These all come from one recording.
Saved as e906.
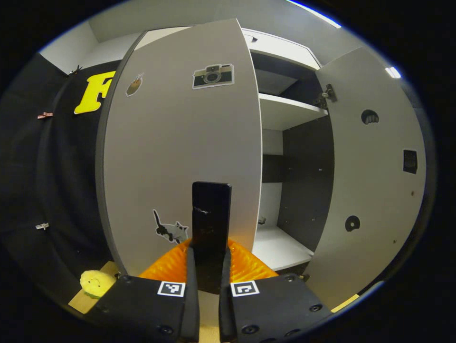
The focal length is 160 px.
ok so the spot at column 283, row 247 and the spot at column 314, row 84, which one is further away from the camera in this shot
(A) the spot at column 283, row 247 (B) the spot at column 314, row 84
(A)
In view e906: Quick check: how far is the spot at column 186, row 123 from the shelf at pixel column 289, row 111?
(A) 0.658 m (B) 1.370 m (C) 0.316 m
(C)
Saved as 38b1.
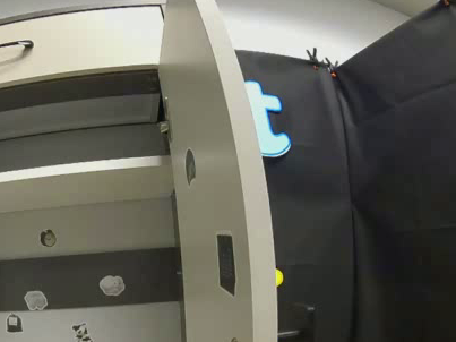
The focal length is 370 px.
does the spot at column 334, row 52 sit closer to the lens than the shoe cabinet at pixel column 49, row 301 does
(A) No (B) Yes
(A)
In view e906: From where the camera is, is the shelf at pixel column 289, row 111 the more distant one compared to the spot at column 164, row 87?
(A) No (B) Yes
(B)
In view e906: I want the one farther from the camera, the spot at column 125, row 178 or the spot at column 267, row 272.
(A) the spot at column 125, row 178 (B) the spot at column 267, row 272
(A)
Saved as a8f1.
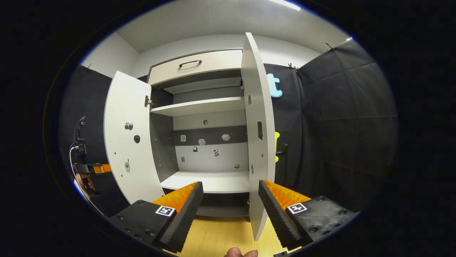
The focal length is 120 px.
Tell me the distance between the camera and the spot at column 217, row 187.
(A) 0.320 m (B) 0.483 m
(B)
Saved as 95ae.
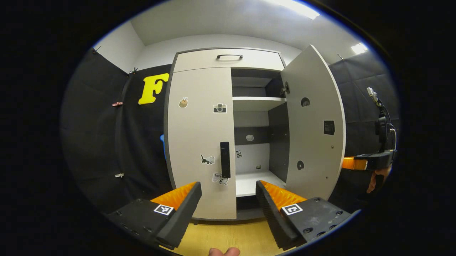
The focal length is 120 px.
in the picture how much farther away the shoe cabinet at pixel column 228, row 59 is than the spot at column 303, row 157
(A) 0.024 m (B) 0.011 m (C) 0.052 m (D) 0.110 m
(D)
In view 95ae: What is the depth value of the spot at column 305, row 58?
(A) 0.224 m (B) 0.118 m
(A)
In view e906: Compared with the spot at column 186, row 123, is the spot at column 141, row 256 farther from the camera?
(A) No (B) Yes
(B)
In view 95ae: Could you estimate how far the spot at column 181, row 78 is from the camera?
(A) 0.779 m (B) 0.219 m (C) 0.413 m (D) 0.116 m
(C)
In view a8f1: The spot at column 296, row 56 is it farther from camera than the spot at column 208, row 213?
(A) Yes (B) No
(A)
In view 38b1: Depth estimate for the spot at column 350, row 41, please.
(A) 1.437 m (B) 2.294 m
(A)
